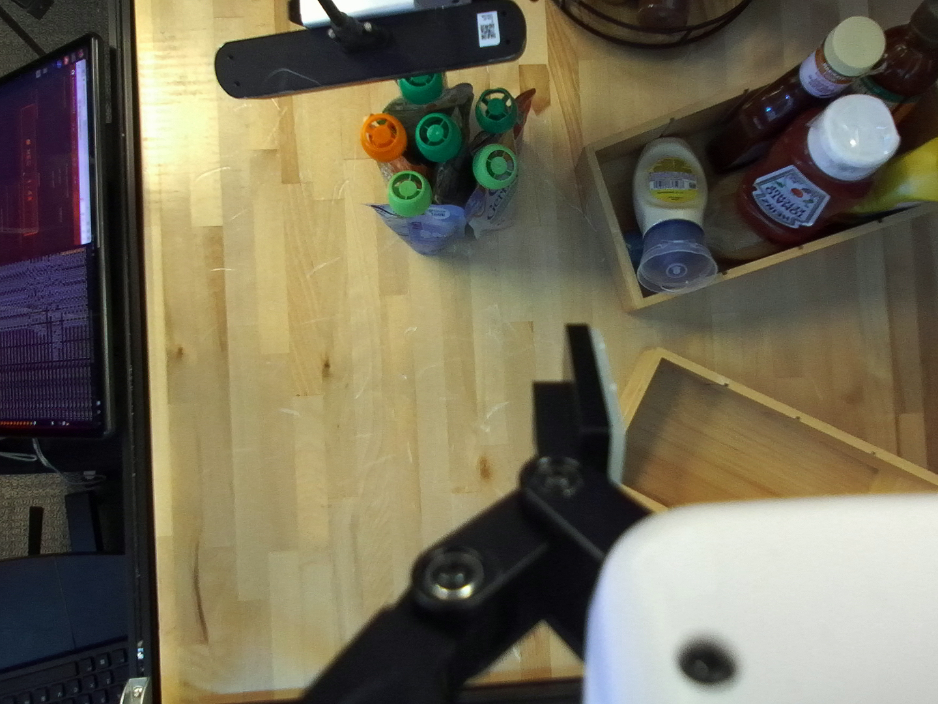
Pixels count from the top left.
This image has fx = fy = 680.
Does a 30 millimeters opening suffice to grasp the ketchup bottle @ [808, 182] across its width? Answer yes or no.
No.
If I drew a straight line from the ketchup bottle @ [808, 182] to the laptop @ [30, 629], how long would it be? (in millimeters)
Around 957 millimeters, point to point.
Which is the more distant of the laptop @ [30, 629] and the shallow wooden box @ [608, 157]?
It's the laptop.
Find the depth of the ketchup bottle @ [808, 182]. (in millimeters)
It's roughly 494 millimeters from the lens.
